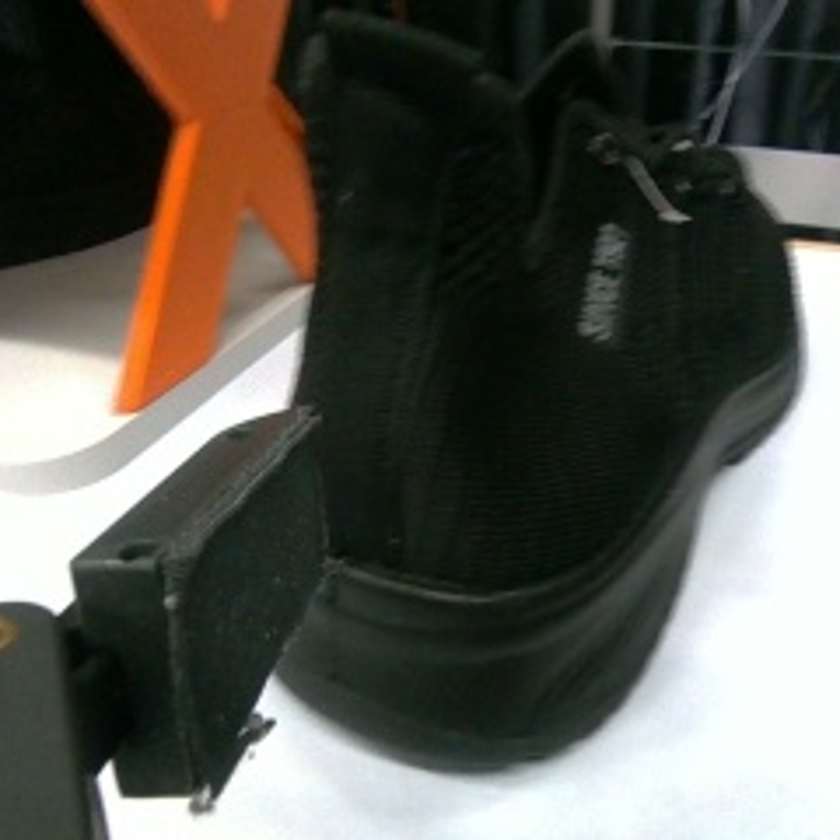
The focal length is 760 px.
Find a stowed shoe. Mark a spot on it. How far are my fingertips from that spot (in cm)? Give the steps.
Where the fingertips would meet: at (598, 463), depth ≈ 11.2 cm
Stowed shoe: at (551, 365), depth ≈ 15.0 cm
Ahead = object depth - fingertip depth = 15.0 - 11.2 = 3.8 cm
Right of the fingertips ≈ -0.6 cm
Down from the fingertips ≈ -1.7 cm
Total distance = √(ahead² + right² + down²) = √(3.8² + (-0.6)² + (-1.7)²) = 4.2 cm
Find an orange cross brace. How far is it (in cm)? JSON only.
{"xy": [201, 43], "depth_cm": 22.6}
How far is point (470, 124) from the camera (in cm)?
11.0
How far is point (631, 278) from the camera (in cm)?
18.4
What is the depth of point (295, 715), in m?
0.16
